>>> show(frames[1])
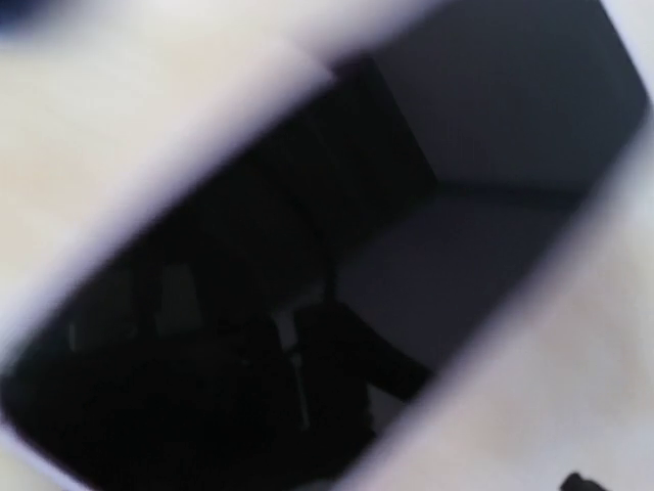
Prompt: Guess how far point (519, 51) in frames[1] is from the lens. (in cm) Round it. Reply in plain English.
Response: Depth: 11 centimeters.

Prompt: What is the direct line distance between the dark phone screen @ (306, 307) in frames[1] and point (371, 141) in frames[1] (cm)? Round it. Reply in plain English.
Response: The distance is about 4 centimeters.

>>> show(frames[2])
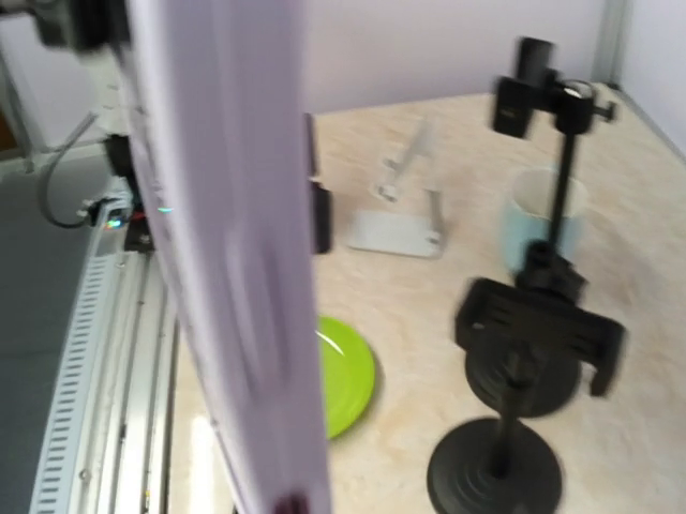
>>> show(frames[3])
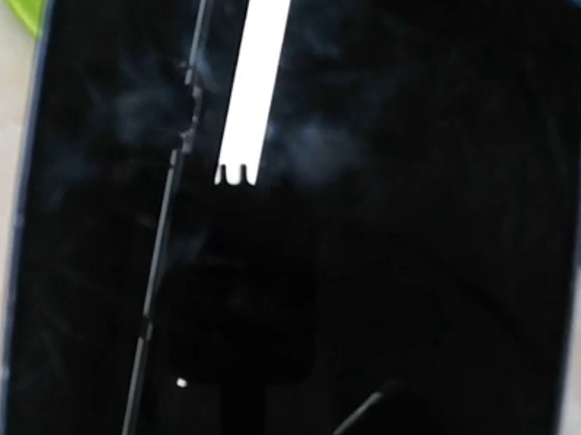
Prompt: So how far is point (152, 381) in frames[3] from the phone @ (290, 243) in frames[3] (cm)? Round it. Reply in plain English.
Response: Straight line: 2 centimeters.

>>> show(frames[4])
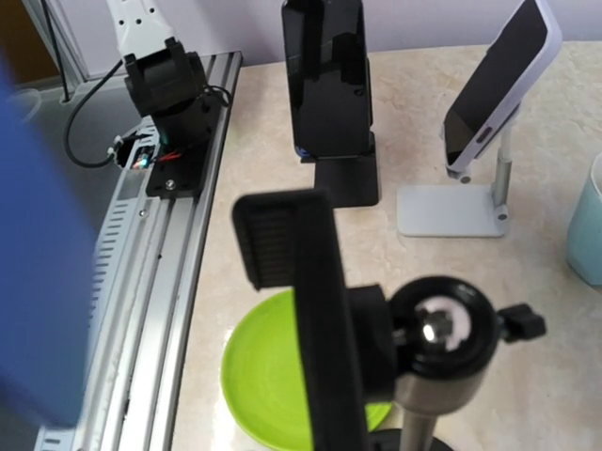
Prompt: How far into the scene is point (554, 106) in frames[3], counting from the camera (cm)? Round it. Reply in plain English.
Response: 9 centimeters from the camera.

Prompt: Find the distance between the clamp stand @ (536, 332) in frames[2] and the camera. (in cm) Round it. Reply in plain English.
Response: Roughly 23 centimeters from the viewpoint.

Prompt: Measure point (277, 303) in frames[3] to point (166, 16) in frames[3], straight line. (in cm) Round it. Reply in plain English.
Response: About 3 centimeters, straight-line.

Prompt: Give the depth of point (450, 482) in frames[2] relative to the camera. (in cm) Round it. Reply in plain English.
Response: Somewhere near 42 centimeters.

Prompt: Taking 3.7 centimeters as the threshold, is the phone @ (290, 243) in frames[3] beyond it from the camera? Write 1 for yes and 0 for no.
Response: 1

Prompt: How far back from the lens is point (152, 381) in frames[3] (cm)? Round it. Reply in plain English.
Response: Somewhere near 8 centimeters.

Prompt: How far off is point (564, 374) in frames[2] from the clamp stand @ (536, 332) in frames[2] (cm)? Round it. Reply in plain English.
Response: Around 29 centimeters.

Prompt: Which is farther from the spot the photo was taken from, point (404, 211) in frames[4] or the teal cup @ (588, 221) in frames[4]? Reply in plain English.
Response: Point (404, 211) in frames[4] is further.

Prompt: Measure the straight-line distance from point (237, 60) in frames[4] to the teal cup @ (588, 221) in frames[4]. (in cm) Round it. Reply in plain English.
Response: About 58 centimeters apart.

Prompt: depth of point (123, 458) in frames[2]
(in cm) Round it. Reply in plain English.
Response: That's 47 centimeters.

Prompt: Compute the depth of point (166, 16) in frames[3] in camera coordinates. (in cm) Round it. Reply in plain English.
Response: The depth is 8 centimeters.

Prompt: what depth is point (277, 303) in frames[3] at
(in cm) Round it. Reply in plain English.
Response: Somewhere near 8 centimeters.

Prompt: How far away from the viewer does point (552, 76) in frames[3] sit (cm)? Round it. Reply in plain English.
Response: About 9 centimeters from the camera.

